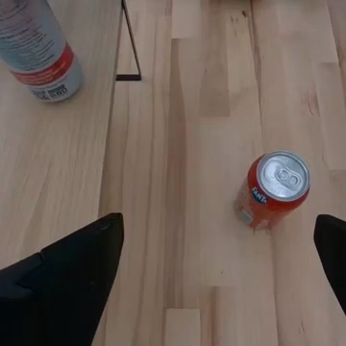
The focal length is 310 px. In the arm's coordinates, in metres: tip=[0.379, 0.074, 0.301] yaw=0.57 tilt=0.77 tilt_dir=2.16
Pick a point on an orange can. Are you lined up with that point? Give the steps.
Orange can: at (275, 190)
Spot straight below the gripper: (208, 292)
Offset right in the picture ≈ 0.066 m
Offset up in the picture ≈ 0.086 m
Picture right, in the arm's axes = (cos(yaw), sin(yaw)) = (cos(0.57), sin(0.57)) = (0.842, 0.540)
Picture up, in the arm's axes = (-sin(yaw), cos(yaw)) = (-0.540, 0.842)
Move = offset right × picture right + offset up × picture up = 0.066 × (0.842, 0.540) + 0.086 × (-0.540, 0.842) = (0.009, 0.108) m
New position = tip + move = (0.379, 0.074) + (0.009, 0.108) = (0.388, 0.182) m
Distance to move = √(0.009² + 0.108²) = 0.108 m
Lined up (within 0.02 m)? 0.108 ≥ 0.02, so no
